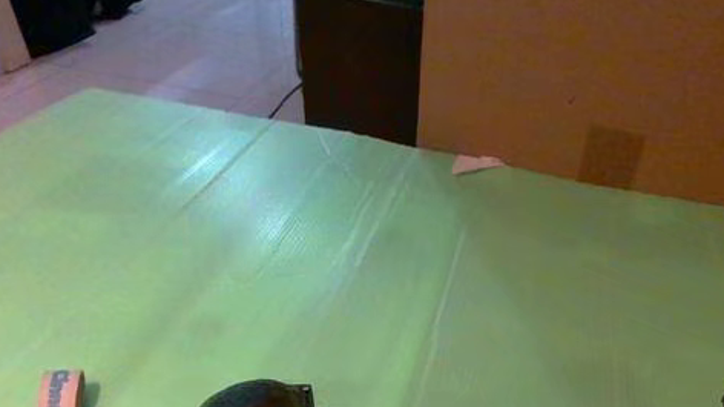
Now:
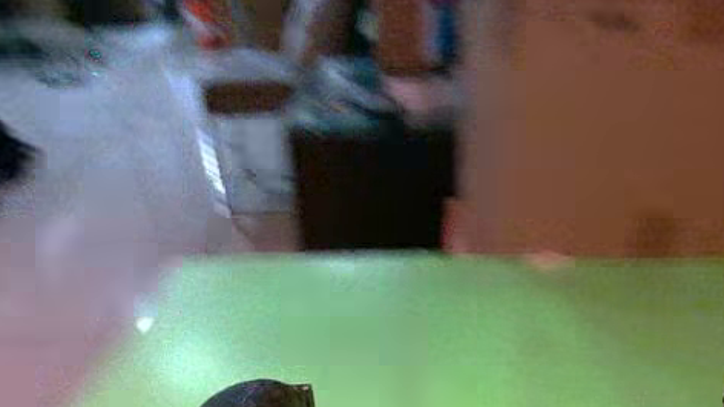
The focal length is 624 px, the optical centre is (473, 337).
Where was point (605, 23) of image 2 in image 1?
out of view
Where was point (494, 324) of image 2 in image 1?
[360, 218]
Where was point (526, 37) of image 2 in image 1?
out of view
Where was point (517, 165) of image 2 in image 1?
[448, 41]
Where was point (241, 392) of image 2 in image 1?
on the gripper
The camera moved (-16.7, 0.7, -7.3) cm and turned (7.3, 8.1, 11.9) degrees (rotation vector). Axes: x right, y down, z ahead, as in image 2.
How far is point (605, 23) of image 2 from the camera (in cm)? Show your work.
Same point in image 1: out of view, so can't triangulate
Depth by eye: about 49.8 cm
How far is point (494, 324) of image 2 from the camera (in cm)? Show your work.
Same point in image 1: (360, 218)
Lens distortion: small
Without the rotation = (360, 218) rotated by (-7.3, -8.1, -11.9) degrees = (254, 331)
Parallax in x = 254 - 494 = -240 px
Pixels from centre = 254 - 473 = -219 px
Depth = (focal length * move right - pixels from centre * move ahead) / parallax = (624 * (-16.7) - (-219) * (-7.3)) / (-240) = (-10420.8 - 1598.7) / (-240) = -12019.5 / (-240) = 50.1 cm
